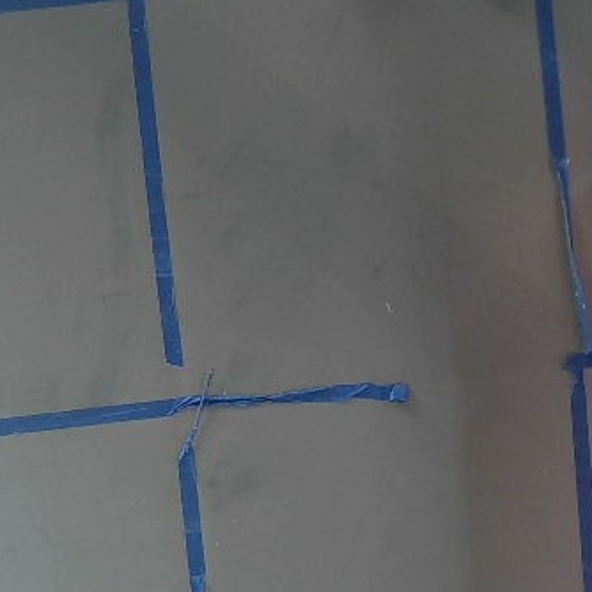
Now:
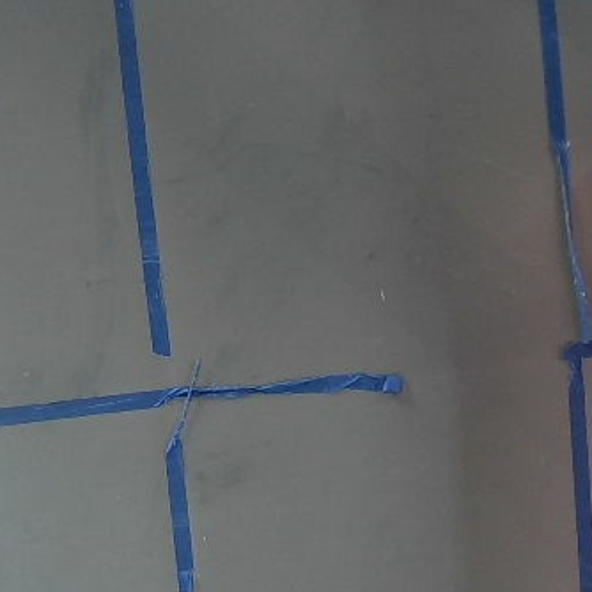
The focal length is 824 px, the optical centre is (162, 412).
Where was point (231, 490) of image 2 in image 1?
[242, 496]
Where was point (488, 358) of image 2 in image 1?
[492, 369]
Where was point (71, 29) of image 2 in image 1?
[88, 52]
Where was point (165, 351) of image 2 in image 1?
[178, 361]
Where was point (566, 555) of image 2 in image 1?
[570, 561]
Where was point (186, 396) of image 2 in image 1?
[199, 404]
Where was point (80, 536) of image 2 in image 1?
[95, 541]
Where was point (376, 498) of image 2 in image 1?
[383, 505]
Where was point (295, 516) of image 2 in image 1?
[304, 522]
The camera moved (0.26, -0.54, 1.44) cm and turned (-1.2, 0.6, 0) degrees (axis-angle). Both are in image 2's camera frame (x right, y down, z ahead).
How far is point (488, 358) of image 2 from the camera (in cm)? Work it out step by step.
Same point in image 1: (492, 369)
Lens distortion: small
With the camera's turn undone = (492, 369) rotated by (1.2, -0.6, 0) degrees = (482, 352)
Parallax in x = 482 - 488 = -6 px, too small to triangulate
Depth by eye ≈ 46.8 cm
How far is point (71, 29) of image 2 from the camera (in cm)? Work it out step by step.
Same point in image 1: (88, 52)
Lens distortion: small
With the camera's turn undone = (88, 52) rotated by (1.2, -0.6, 0) degrees = (79, 31)
Parallax in x = 79 - 71 = 8 px, too small to triangulate
Depth by eye ≈ 44.5 cm
